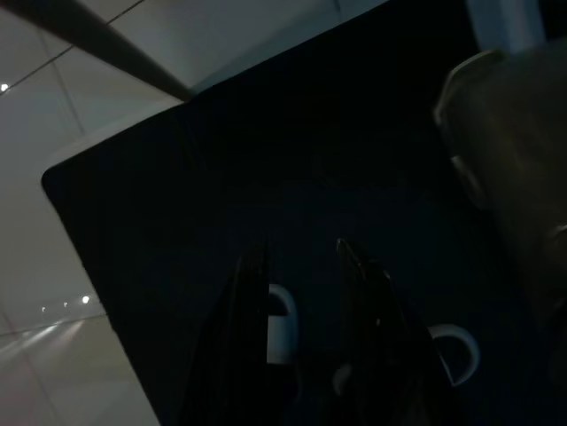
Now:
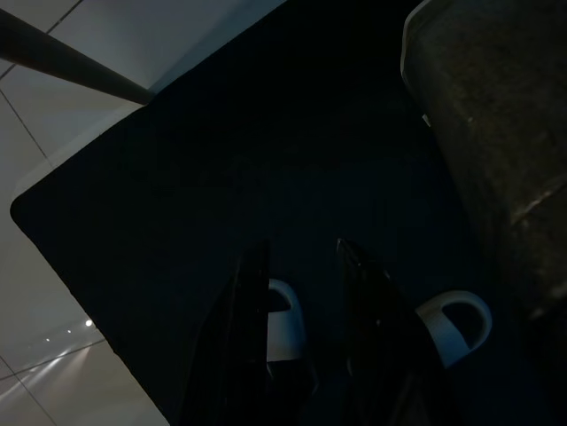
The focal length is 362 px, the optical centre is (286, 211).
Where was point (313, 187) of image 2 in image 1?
[328, 204]
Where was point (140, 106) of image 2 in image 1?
[180, 102]
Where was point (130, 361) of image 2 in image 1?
[126, 340]
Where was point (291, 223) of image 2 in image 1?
[302, 234]
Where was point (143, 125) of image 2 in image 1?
[179, 120]
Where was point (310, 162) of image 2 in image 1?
[329, 180]
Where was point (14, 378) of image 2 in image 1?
[12, 337]
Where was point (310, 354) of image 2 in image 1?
[299, 362]
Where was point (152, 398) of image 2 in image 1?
[141, 380]
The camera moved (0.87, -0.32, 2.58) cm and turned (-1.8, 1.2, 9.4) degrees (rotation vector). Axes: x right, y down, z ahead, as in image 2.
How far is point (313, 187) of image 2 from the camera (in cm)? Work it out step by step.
Match in image 1: (328, 204)
Lens distortion: small
With the camera's turn undone = (328, 204) rotated by (1.8, -1.2, -9.4) degrees = (318, 187)
Shift in x = 318 - 313 = 5 px, too small to triangulate
Depth by eye ≈ 48.4 cm
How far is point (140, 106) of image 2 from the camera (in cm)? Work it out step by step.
Match in image 1: (180, 102)
Lens distortion: small
With the camera's turn undone = (180, 102) rotated by (1.8, -1.2, -9.4) degrees = (153, 109)
Shift in x = 153 - 140 = 13 px
Pixels from centre = 153 - 286 = -133 px
Depth = (focal length · move right - pixels from centre · move ahead) / shift = (362 · 0.87 - (-133) · 2.58) / 13 = (314.94 - (-343.14)) / 13 = 658.08 / 13 = 50.6 cm
